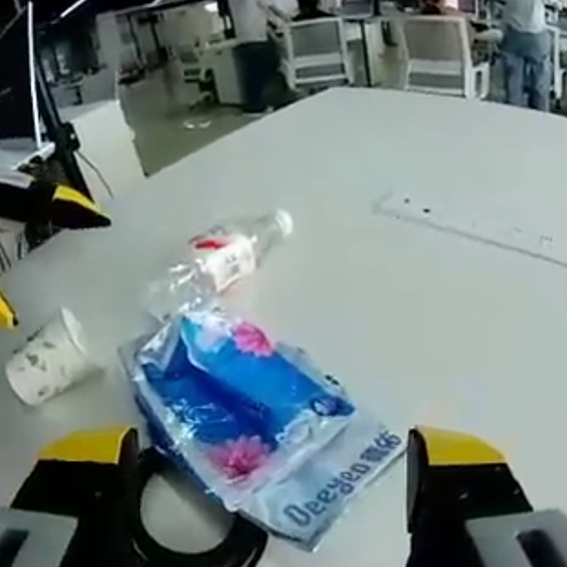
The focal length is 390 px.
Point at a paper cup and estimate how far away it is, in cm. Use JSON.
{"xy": [51, 361], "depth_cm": 28.3}
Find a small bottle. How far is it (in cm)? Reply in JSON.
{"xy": [226, 254], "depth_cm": 36.8}
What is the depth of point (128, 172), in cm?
203.5
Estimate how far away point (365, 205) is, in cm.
47.5
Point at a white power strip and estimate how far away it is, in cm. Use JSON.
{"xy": [538, 243], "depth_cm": 34.8}
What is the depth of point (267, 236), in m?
0.40
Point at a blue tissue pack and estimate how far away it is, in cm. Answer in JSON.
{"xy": [237, 407], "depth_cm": 21.8}
